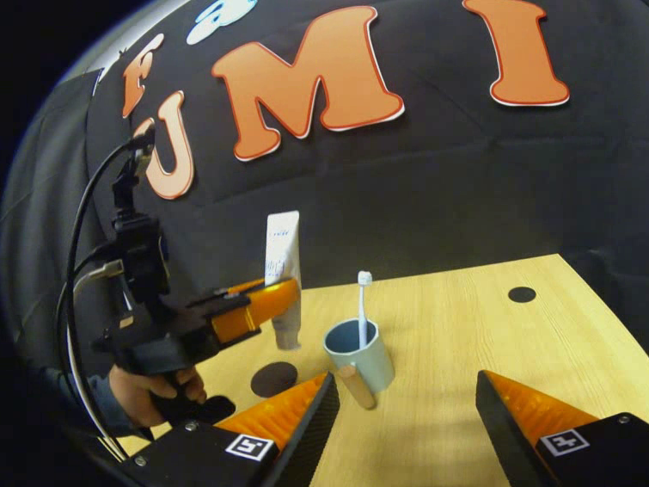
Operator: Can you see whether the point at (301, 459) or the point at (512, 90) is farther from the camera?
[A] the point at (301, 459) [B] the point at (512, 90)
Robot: B
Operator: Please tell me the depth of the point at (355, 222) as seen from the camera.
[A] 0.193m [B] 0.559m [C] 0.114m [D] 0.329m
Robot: B
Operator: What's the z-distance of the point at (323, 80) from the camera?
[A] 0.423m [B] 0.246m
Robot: A
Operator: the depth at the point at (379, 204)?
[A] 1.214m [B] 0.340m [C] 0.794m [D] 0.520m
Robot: D
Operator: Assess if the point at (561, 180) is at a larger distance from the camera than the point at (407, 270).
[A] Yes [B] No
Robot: B
